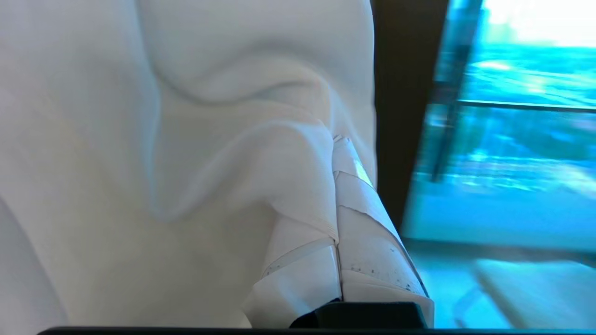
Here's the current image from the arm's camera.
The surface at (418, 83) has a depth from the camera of 12.5 in.
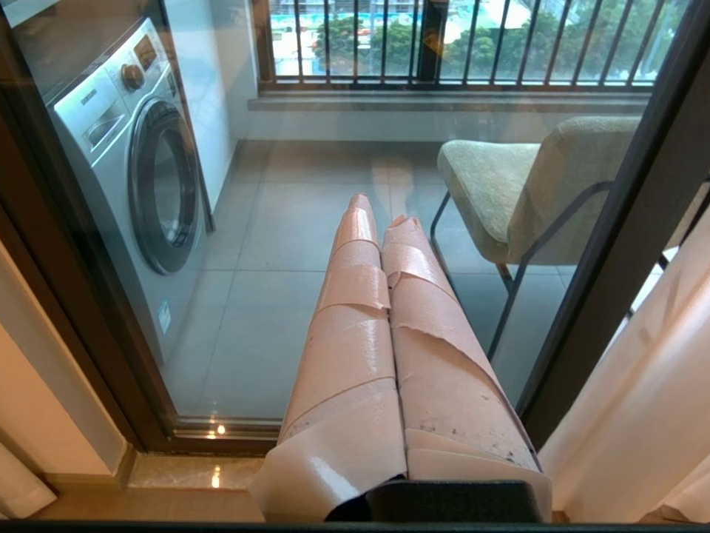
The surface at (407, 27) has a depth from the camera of 23.8 in.
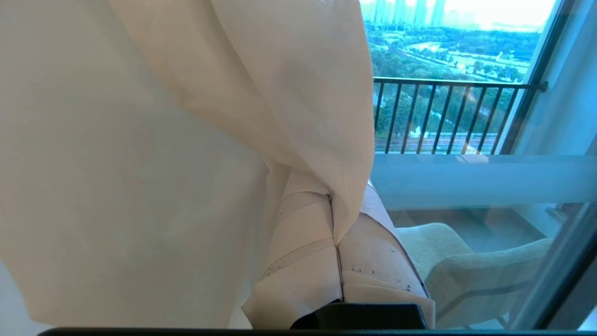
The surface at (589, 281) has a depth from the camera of 25.3 in.
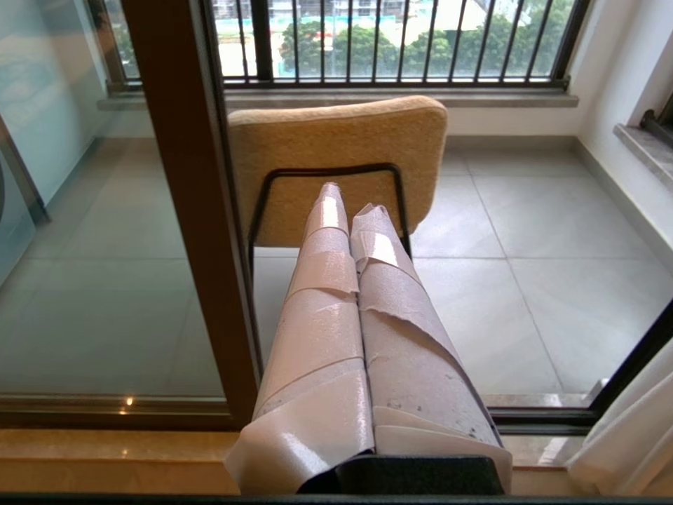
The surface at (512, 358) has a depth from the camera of 59.9 in.
